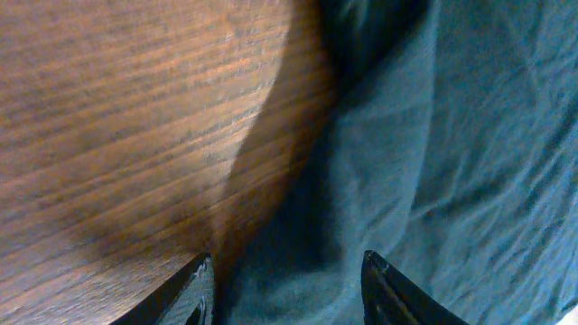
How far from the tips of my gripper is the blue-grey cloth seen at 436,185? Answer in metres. 0.108 m
